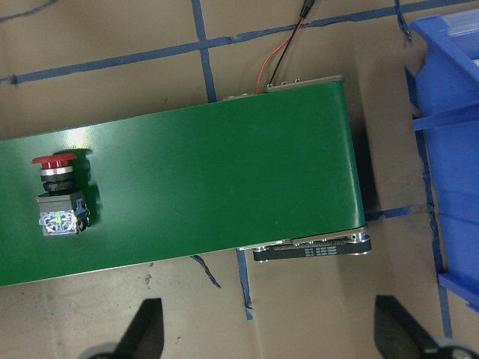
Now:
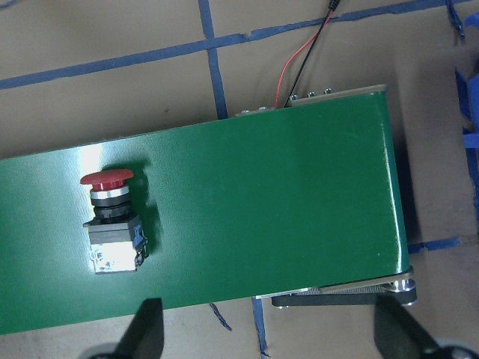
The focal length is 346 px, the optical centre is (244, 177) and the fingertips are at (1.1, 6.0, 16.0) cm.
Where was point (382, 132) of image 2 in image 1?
[340, 113]
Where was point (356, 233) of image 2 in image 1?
[319, 195]
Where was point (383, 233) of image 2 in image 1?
[341, 195]
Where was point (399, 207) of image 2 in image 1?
[355, 174]
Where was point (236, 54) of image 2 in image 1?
[224, 54]
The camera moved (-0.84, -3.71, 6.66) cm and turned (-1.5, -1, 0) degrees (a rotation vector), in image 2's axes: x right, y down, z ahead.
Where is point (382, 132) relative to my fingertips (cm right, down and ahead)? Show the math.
Match in image 1: (340, 113)
Lens distortion: small
Without the rotation = (340, 113) rotated by (1.5, 1, 0) degrees = (347, 103)
Parallax in x = 347 - 382 = -35 px
Pixels from centre = 347 - 244 = 103 px
Depth = (focal length * move right - pixels from centre * move ahead) / parallax = (346 * (-0.84) - 103 * 6.66) / (-35) = (-290.64 - 685.98) / (-35) = -976.62 / (-35) = 27.9 cm
Right of the camera = (x - centre x) * depth / focal length = (382 - 244) * 27.9 / 346 = 11.1 cm
Down from the camera = (y - centre y) * depth / focal length = (132 - 177) * 27.9 / 346 = -3.6 cm
From the fingertips = (right, down, depth) - fingertips = (11.1, -3.6, 27.9) - (1.1, 6.0, 16.0) = (10.0, -9.6, 11.9) cm
If I closed now, would that point be between the fingertips? no
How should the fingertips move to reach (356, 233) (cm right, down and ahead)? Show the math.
Match in image 1: (319, 195)
Lens distortion: small
Without the rotation = (319, 195) rotated by (1.5, 1, 0) degrees = (325, 186)
Parallax in y = 186 - 233 = -47 px
Pixels from centre = 186 - 177 = 9 px
Depth = (focal length * move down - pixels from centre * move ahead) / parallax = (346 * (-3.71) - 9 * 6.66) / (-47) = (-1283.66 - 59.94) / (-47) = -1343.6 / (-47) = 28.6 cm
Right of the camera = (x - centre x) * depth / focal length = (356 - 244) * 28.6 / 346 = 9.3 cm
Down from the camera = (y - centre y) * depth / focal length = (233 - 177) * 28.6 / 346 = 4.6 cm
From the fingertips = (right, down, depth) - fingertips = (9.3, 4.6, 28.6) - (1.1, 6.0, 16.0) = (8.2, -1.4, 12.6) cm
If I closed now, would that point be between the fingertips? no
